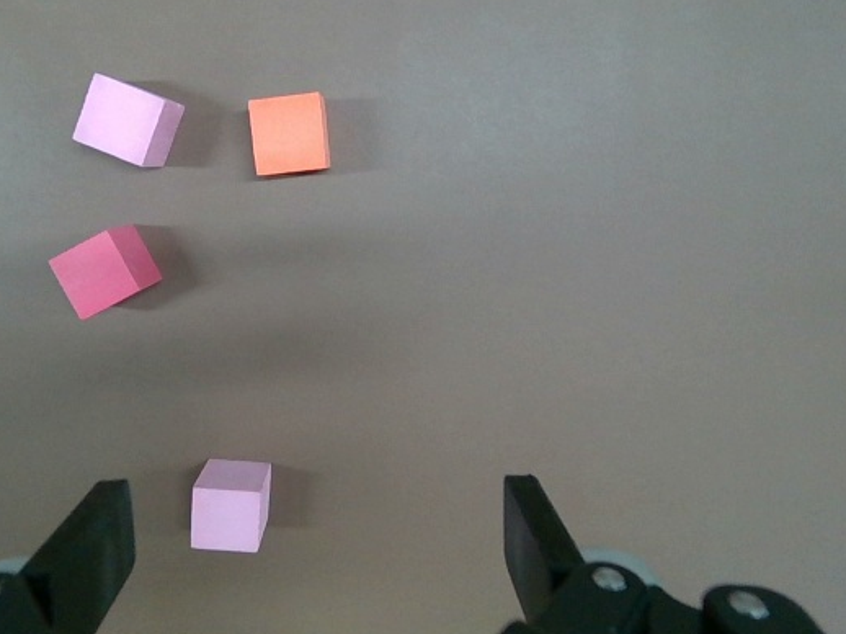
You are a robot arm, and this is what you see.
Input: Could you tell me the width of the purple block @ x=232, y=489? [cm] Answer in JSON.
Output: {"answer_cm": 7}
Input: i need the depth for the orange block @ x=289, y=126
[cm] Answer in JSON.
Output: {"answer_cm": 52}
Input: Determine the physical width of the orange block @ x=289, y=126. [cm] Answer in JSON.
Output: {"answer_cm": 6}
Input: I'm about to grab the pink cube @ x=126, y=123. How wide is it? [cm] Answer in JSON.
Output: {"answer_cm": 8}
